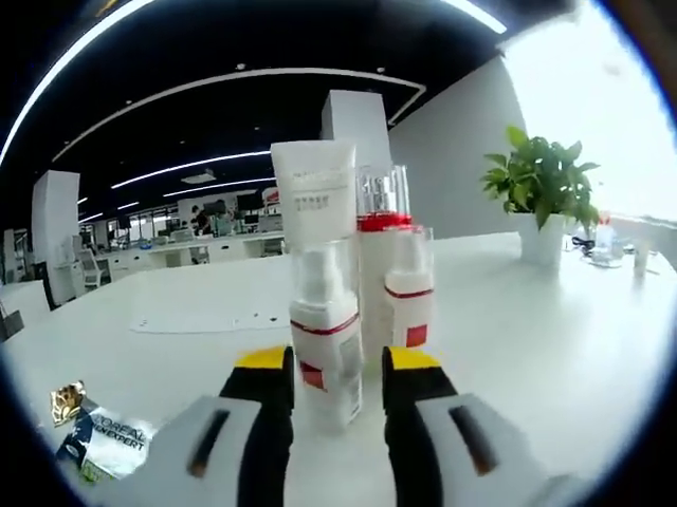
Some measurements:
1. Figure out the depth difference between the spot at pixel 154,229 and the closer spot at pixel 392,230
a: 2.1 m b: 3.5 m
b
2. At what distance from the camera does the spot at pixel 488,97 appear?
a: 1.5 m b: 0.7 m
a
3. How far from the camera would you say the spot at pixel 258,188 is?
a: 4.7 m b: 8.0 m
a
4. Distance between the spot at pixel 392,112 and the spot at pixel 365,397 please
a: 2.2 m b: 3.8 m
b
5. What's the z-distance of the spot at pixel 392,112 from the camera?
a: 3.0 m b: 0.8 m c: 1.5 m
a
6. depth from camera for the spot at pixel 439,227
a: 0.6 m b: 2.7 m c: 5.8 m d: 1.2 m
b
7. I need the actual distance from the spot at pixel 392,230 to the spot at pixel 258,188, not the on-screen one.
a: 2.4 m b: 5.1 m
b
